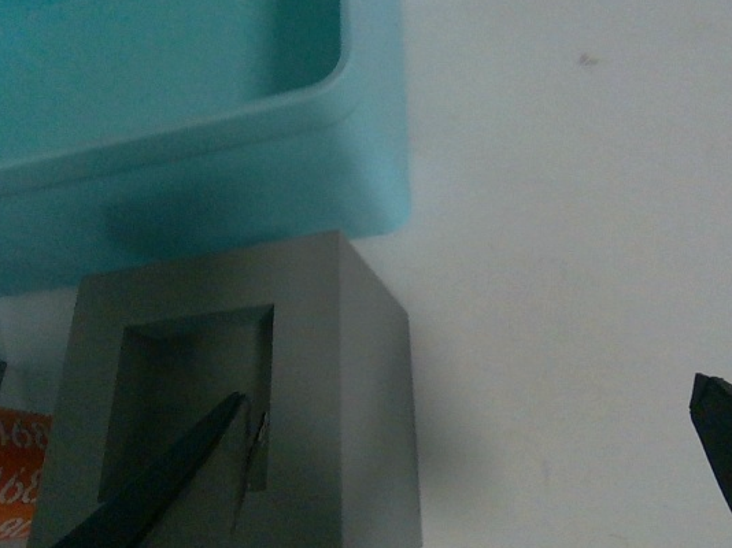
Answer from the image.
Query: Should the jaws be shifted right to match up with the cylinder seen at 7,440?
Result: no
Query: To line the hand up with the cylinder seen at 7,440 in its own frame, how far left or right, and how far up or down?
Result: It's 14.5 cm left and 7.2 cm down in the gripper's frame.
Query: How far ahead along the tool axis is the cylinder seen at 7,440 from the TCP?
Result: 5.6 cm or so.
